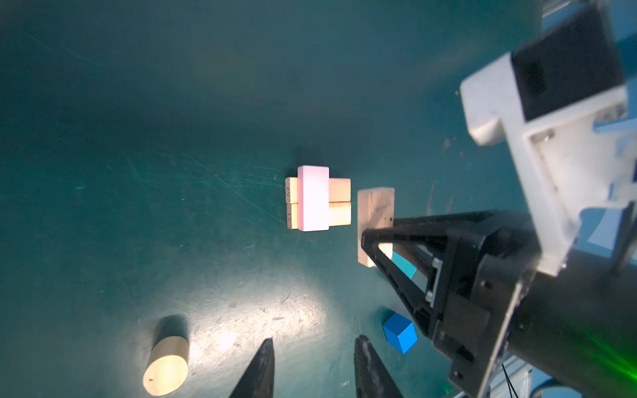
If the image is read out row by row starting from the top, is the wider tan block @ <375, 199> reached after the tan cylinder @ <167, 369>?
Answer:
no
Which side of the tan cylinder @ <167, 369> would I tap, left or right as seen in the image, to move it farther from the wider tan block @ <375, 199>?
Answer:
right
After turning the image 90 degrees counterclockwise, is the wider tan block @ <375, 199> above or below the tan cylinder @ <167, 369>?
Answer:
above
